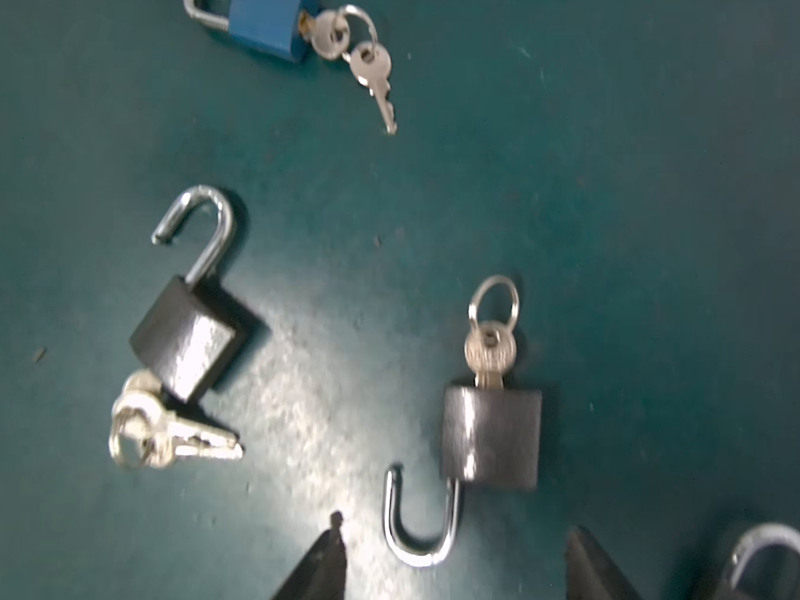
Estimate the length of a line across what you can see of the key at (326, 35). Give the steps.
True span ≈ 1.7 cm
Opposite edges: (302, 35), (349, 35)
Span in the image = 349 - 302 = 47 px
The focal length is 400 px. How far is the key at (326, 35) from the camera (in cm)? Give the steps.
Depth = focal length * true span / span in the image = 400 * 1.7 / 47 = 14.5 cm
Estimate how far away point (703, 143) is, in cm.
13.2
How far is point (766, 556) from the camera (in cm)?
12.9
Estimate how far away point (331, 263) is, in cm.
14.3
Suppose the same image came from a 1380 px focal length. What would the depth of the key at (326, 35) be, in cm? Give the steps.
Depth = focal length * true span / span in the image = 1380 * 1.7 / 47 = 49.9 cm
